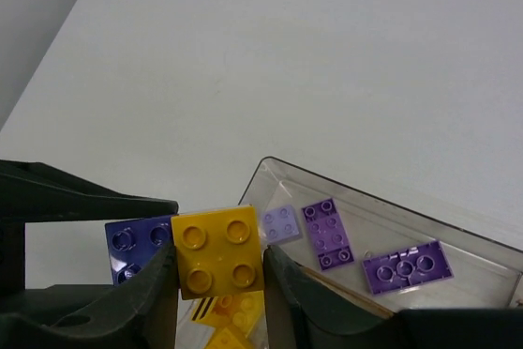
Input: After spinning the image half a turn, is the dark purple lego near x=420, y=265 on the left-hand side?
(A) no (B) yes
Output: B
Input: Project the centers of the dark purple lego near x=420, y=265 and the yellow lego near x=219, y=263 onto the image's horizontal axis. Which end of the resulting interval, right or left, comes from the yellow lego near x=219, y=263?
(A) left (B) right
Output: A
